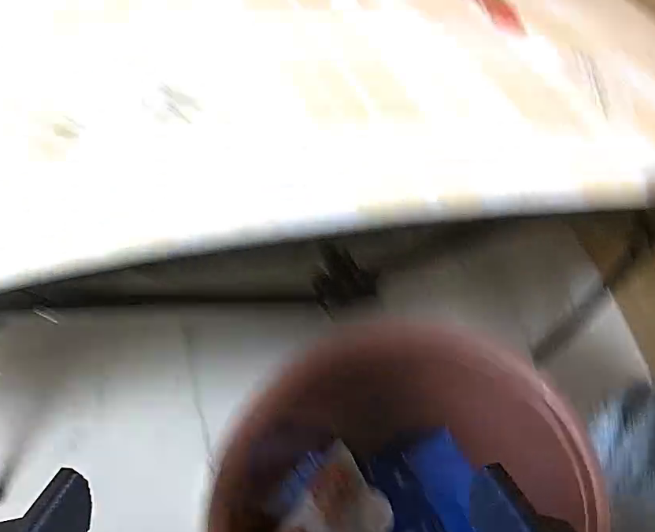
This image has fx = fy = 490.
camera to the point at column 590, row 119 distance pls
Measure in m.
0.233 metres
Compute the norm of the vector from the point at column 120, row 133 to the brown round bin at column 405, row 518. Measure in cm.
40.6 centimetres
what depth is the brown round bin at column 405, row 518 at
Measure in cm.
40.6 centimetres
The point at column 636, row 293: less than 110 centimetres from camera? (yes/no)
Yes
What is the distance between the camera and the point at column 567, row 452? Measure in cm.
29.4 centimetres
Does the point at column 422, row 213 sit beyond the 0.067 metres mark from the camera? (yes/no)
Yes
